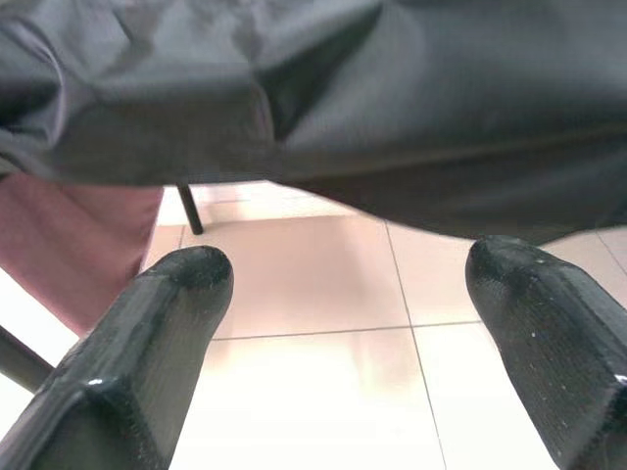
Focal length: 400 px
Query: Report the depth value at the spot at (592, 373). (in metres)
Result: The camera is 0.060 metres from the spot at (592, 373).
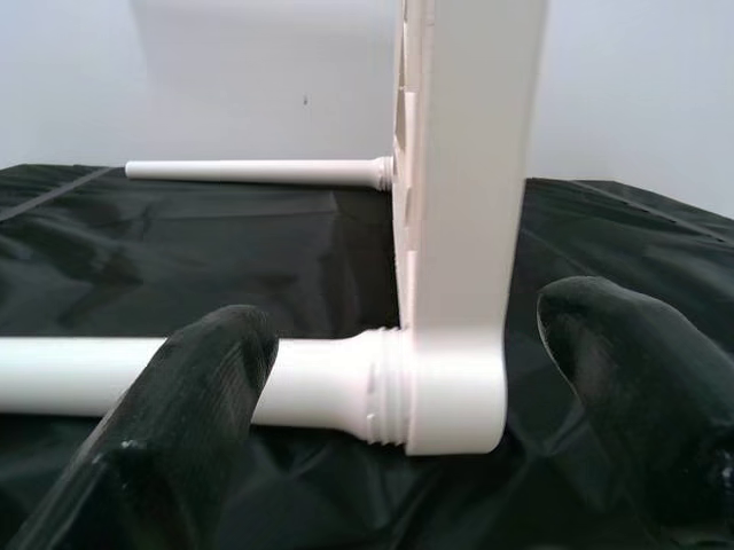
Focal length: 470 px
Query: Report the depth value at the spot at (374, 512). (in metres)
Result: The camera is 0.164 metres from the spot at (374, 512).
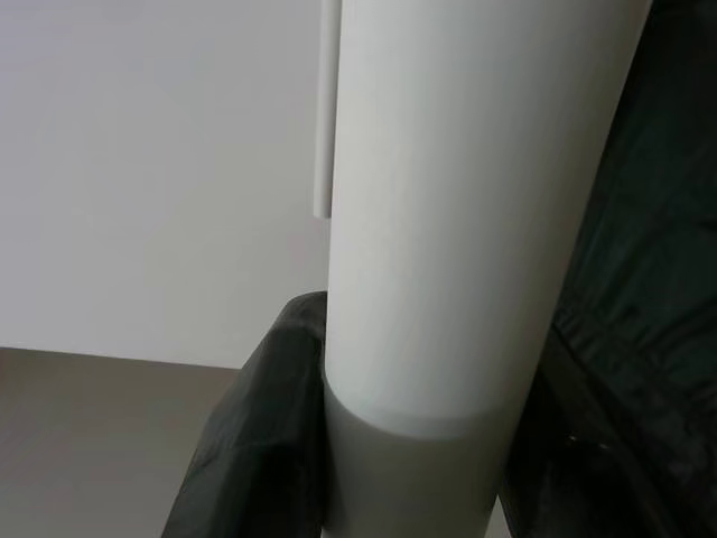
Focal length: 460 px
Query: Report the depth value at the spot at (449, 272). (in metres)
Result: The camera is 0.055 metres from the spot at (449, 272).
